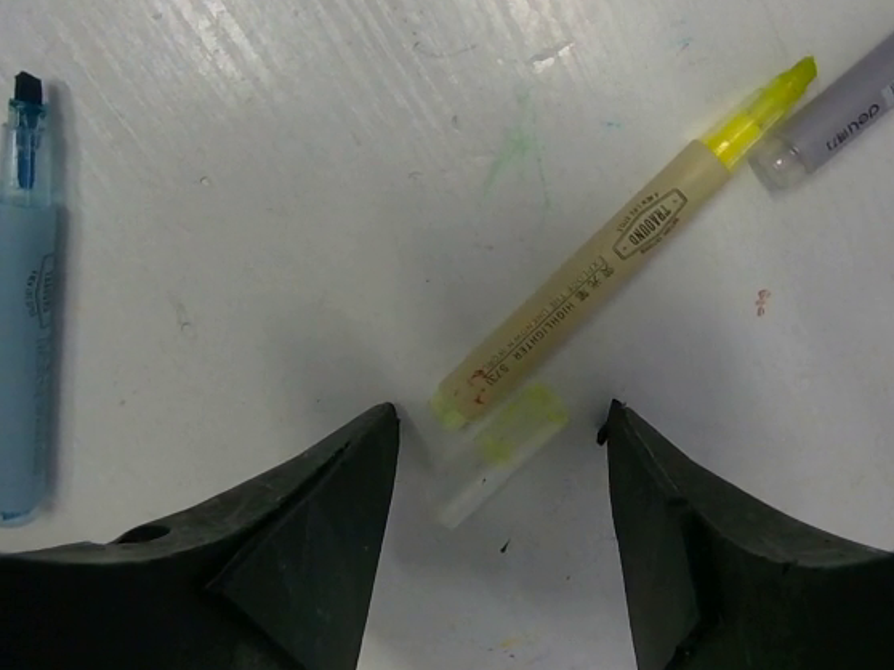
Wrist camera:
How far should I advance the hand so its fingertips are level with the blue pen at pixel x=26, y=215? Answer in inches. Just the number. Answer: 0.9
need to line the fingers up with the blue pen at pixel x=26, y=215, which way, left or right? Answer: left
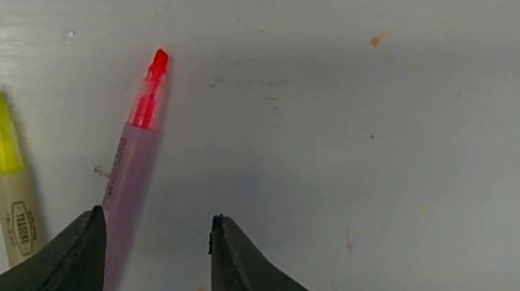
How far should I advance the hand so its fingertips are level with the grey-purple pen at pixel x=126, y=190? Answer in inches. Just the number. Answer: 1.3
need to line the fingers up with the yellow pen at pixel x=12, y=177, which way, left or right? Answer: left
